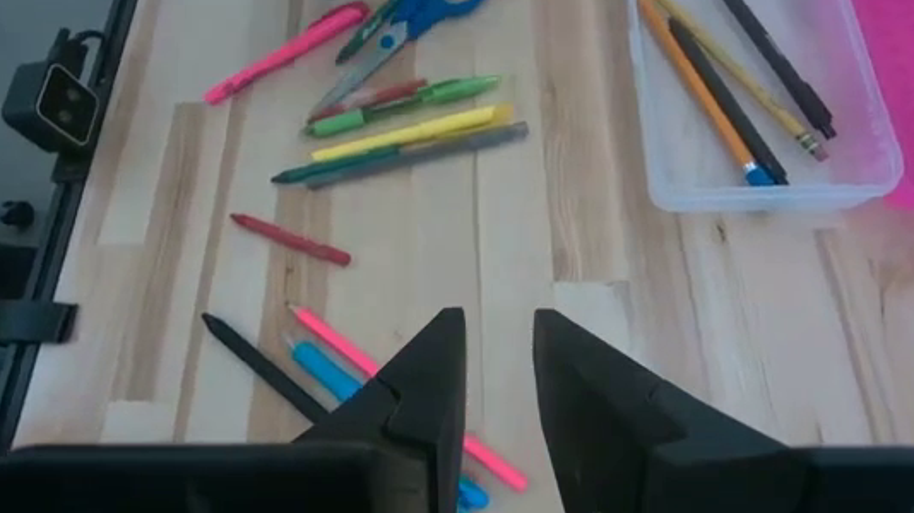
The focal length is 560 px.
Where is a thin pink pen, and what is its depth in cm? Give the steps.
Location: (348, 16)
Endpoints: (206, 98), (365, 4)
Size in pixels = sqrt((365 - 206)**2 + (98 - 4)**2) = 185 px
True size ~ 13.6 cm
Distance = focal length * true size / size in pixels = 560 * 13.6 / 185 = 41.2 cm
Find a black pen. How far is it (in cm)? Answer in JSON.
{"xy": [808, 101], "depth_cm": 34.4}
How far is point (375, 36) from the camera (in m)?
0.414
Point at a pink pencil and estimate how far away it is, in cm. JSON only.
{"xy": [481, 452], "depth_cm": 29.2}
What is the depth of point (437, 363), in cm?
8.0
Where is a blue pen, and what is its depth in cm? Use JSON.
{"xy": [310, 358], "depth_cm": 31.8}
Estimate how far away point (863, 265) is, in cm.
31.7
